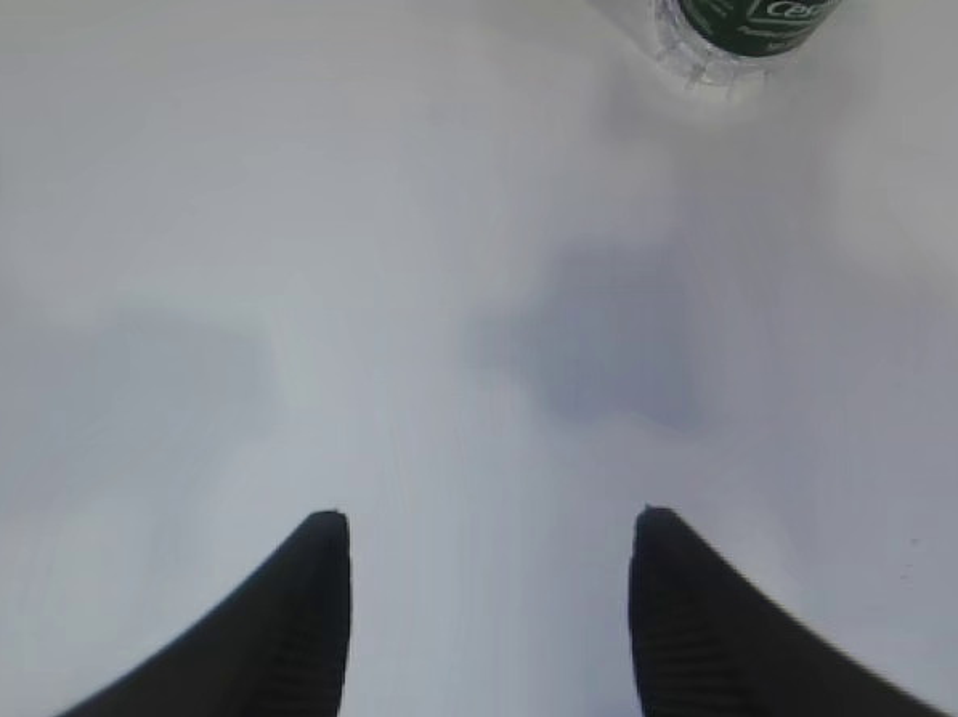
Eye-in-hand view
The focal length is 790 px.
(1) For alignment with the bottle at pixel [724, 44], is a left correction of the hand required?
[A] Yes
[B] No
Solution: B
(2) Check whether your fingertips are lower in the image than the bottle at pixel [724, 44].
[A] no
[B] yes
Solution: B
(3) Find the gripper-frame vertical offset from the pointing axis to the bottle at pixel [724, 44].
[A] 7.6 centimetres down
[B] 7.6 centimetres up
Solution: B
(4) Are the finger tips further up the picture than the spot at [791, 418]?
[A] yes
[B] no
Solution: B
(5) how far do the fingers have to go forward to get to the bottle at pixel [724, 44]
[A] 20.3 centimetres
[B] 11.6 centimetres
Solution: A
